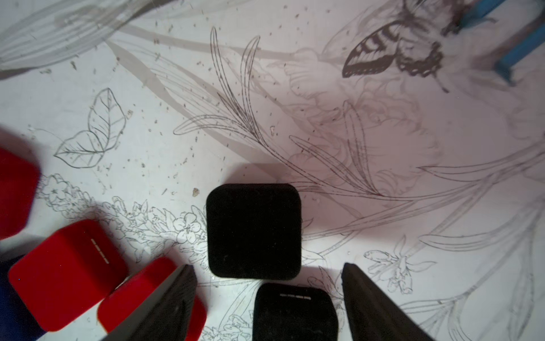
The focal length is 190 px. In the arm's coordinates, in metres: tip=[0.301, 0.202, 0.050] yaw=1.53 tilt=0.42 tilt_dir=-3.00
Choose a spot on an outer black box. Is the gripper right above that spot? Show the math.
Outer black box: at (253, 230)
Where the gripper would land: (271, 252)
Gap right in the picture ≈ -0.012 m
Gap up in the picture ≈ 0.013 m
Picture right, in the arm's axes = (cos(yaw), sin(yaw)) = (cos(1.53), sin(1.53)) = (0.041, 0.999)
Picture up, in the arm's axes = (-sin(yaw), cos(yaw)) = (-0.999, 0.041)
Move = gap right × picture right + gap up × picture up = -0.012 × (0.041, 0.999) + 0.013 × (-0.999, 0.041) = (-0.013, -0.011) m
New position = tip + move = (0.301, 0.202) + (-0.013, -0.011) = (0.288, 0.191) m
Distance to move = √((-0.013)² + (-0.011)²) = 0.017 m
Lined up (within 0.02 m)? 0.017 < 0.02, so yes
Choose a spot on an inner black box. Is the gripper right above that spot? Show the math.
Inner black box: at (294, 313)
Where the gripper would land: (271, 252)
Gap right in the picture ≈ 0.014 m
Gap up in the picture ≈ -0.036 m
Picture right, in the arm's axes = (cos(yaw), sin(yaw)) = (cos(1.53), sin(1.53)) = (0.041, 0.999)
Picture up, in the arm's axes = (-sin(yaw), cos(yaw)) = (-0.999, 0.041)
Move = gap right × picture right + gap up × picture up = 0.014 × (0.041, 0.999) + (-0.036) × (-0.999, 0.041) = (0.037, 0.013) m
New position = tip + move = (0.301, 0.202) + (0.037, 0.013) = (0.338, 0.215) m
Distance to move = √(0.037² + 0.013²) = 0.039 m
Lined up (within 0.02 m)? 0.039 ≥ 0.02, so no
